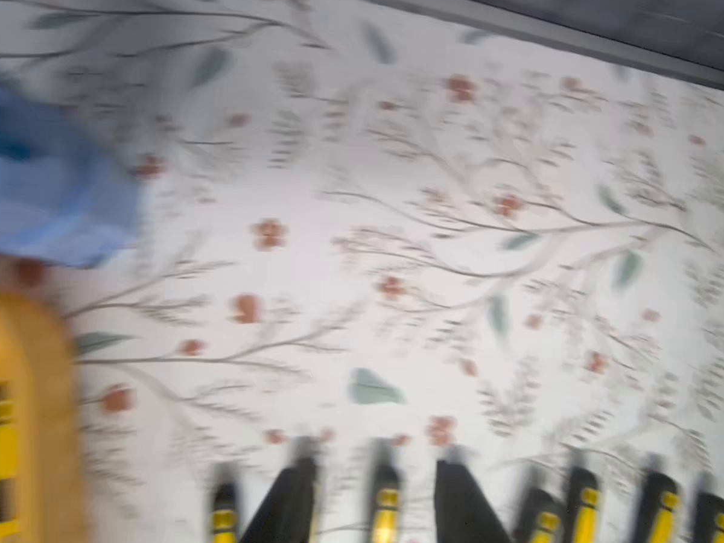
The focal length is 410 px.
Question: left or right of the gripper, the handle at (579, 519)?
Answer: Right.

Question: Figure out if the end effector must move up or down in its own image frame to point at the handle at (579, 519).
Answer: Down.

